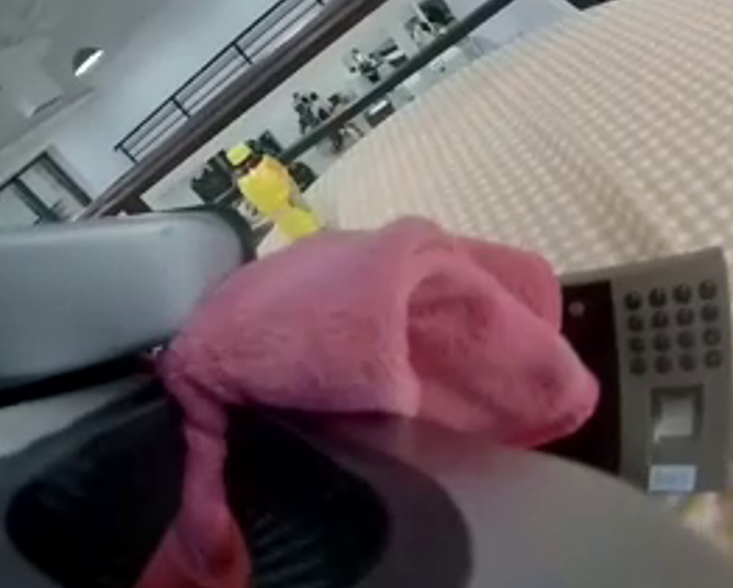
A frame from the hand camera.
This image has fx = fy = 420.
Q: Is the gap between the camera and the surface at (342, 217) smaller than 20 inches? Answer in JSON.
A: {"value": false}
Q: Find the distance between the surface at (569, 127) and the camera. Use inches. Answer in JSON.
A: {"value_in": 20}
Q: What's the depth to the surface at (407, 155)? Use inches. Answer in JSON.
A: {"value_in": 28}
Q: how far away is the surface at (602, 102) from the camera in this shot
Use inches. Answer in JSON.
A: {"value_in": 20}
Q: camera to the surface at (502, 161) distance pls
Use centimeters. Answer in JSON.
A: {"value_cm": 56}
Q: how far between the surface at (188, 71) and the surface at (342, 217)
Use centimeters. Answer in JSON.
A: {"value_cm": 650}
